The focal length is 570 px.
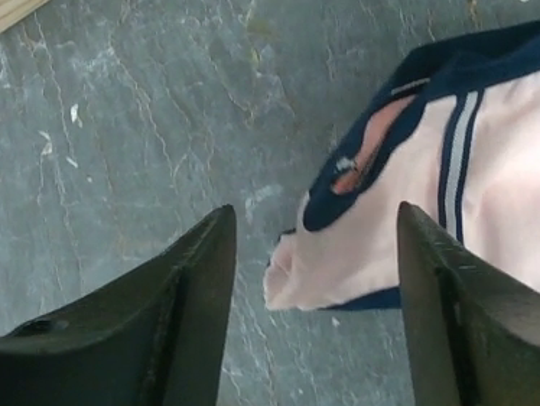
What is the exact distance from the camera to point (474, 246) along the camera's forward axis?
17.7 cm

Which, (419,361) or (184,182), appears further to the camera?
(184,182)

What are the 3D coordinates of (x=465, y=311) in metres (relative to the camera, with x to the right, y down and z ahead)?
(0.029, 0.016, 0.083)

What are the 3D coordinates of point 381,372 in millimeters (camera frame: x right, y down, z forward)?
(42, 63, 214)

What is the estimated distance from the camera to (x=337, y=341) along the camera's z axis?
8.70 inches

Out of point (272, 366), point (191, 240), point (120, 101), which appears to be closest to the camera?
point (191, 240)

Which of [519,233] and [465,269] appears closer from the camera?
[465,269]

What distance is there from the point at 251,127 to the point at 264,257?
52 millimetres

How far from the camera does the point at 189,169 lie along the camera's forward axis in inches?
9.63

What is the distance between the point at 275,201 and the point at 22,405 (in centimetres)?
17.6

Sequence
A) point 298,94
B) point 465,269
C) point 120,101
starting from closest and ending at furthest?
point 465,269
point 298,94
point 120,101

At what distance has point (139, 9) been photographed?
24.7cm

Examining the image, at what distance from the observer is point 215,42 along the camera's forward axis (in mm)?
230

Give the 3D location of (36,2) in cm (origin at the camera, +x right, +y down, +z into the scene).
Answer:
(-11.1, -9.6, 27.1)

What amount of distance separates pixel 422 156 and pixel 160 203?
0.411 ft

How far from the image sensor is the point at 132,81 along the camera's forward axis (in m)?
0.254

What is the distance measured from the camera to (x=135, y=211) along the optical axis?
26.3cm

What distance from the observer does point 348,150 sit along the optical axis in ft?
0.580

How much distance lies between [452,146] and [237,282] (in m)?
0.110

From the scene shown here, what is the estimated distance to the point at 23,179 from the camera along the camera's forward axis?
297 millimetres

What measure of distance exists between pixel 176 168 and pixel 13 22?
120mm

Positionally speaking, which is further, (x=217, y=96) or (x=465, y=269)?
(x=217, y=96)
